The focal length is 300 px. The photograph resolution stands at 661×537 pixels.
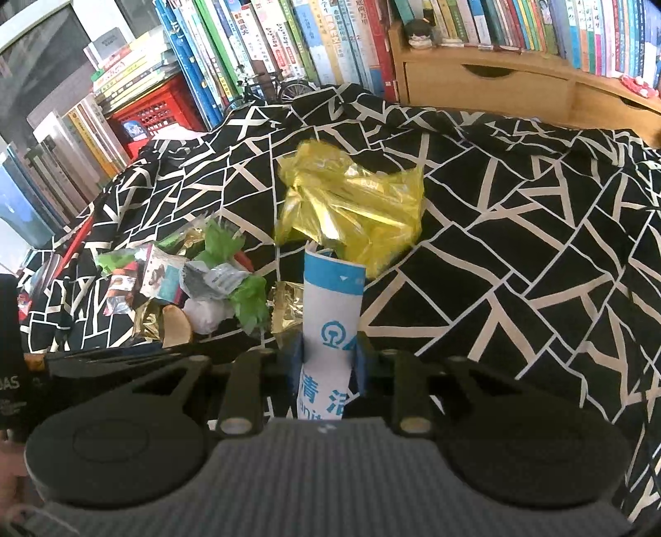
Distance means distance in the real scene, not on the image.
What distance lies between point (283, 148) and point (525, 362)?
40.1cm

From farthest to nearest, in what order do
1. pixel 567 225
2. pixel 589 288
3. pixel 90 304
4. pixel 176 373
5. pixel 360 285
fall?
pixel 90 304
pixel 567 225
pixel 589 288
pixel 360 285
pixel 176 373

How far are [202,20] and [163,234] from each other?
0.353 m

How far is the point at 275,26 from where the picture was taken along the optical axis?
36.8 cm

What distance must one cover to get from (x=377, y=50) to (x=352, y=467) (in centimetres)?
46.1

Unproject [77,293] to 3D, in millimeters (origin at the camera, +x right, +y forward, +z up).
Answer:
(-381, 355, -47)

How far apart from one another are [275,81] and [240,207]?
246 millimetres

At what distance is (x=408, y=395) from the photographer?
69 millimetres

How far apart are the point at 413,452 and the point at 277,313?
0.185 m

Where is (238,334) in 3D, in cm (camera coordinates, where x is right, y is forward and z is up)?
(-8.1, 26.9, -6.6)

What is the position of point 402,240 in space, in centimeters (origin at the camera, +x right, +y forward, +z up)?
(6.5, 25.9, 2.0)

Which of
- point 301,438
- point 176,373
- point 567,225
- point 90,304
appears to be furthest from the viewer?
point 90,304

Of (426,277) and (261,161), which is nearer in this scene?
(426,277)

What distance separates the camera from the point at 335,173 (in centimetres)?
28.9

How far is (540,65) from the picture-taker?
277 mm

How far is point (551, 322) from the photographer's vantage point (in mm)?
199

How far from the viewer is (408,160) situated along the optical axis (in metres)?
0.344

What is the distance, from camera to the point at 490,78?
1.042 feet

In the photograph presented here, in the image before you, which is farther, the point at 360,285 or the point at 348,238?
the point at 348,238

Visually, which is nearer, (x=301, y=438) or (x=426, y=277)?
(x=301, y=438)

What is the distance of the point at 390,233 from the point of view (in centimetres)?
26.1

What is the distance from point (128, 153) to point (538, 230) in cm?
76.4

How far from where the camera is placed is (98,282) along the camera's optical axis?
1.249 ft
